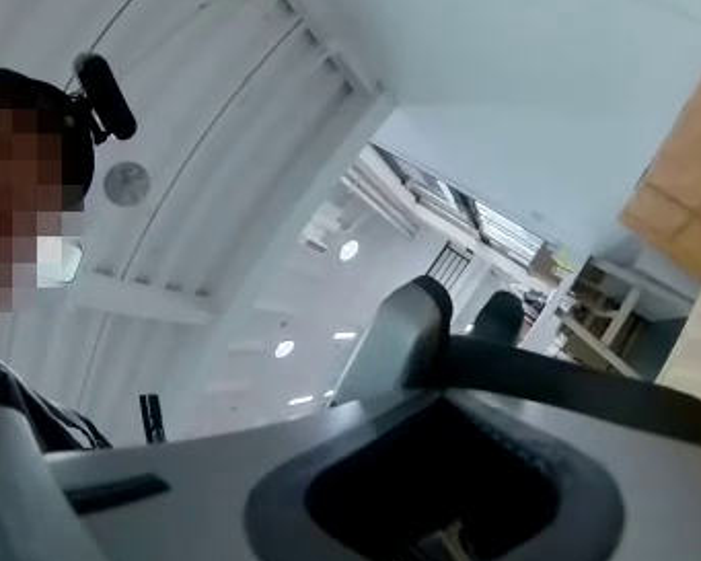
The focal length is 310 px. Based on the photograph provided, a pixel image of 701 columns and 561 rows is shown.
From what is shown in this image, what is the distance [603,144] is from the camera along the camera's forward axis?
2.756ft

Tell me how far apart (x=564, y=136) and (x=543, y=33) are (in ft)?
1.667

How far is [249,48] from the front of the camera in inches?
57.98

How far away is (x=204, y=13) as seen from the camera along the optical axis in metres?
1.218

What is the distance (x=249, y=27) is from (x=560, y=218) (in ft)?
7.237

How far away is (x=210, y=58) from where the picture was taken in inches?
55.23

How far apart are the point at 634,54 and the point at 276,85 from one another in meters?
1.847

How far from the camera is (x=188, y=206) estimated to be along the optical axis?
1.884 metres

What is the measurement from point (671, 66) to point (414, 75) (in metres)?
1.319

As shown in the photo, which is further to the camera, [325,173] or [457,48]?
[325,173]

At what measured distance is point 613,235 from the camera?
1.287m

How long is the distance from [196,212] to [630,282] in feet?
8.169

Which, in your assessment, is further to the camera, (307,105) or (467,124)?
(307,105)

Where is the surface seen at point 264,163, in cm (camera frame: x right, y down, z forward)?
(-60.4, -76.2, 203.2)

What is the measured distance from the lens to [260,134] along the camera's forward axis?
187.1 cm

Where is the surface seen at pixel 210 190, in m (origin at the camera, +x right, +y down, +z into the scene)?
(-0.895, -0.536, 1.913)

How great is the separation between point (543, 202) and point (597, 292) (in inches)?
31.47

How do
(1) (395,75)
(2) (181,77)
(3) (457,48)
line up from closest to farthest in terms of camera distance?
(3) (457,48), (2) (181,77), (1) (395,75)

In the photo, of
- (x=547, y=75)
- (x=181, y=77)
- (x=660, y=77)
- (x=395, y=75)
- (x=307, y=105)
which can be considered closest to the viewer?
(x=660, y=77)

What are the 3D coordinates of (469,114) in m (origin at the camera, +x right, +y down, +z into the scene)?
(0.605, -0.894, 1.414)

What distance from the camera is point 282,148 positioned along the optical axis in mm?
2036

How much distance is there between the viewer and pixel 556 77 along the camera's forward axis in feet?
2.457
